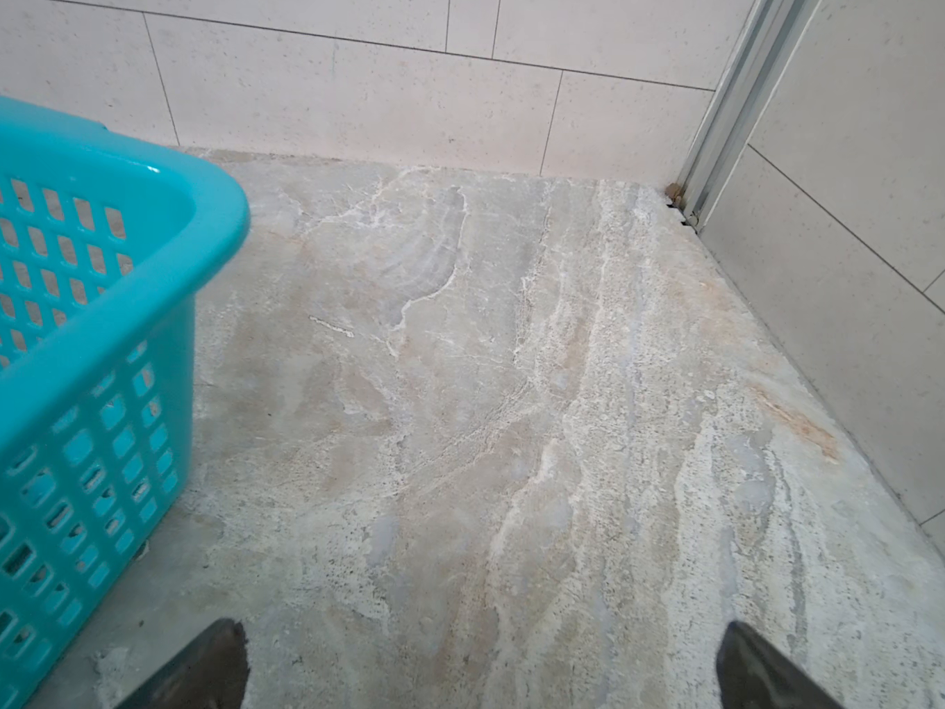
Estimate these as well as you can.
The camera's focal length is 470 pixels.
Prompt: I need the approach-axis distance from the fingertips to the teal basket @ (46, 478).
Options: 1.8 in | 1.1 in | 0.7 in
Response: 1.1 in

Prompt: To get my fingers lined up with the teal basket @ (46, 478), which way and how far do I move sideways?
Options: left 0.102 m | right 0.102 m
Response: left 0.102 m

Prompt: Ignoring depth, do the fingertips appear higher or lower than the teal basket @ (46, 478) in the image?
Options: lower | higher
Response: lower

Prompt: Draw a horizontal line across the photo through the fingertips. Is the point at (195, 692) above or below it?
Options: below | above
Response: below

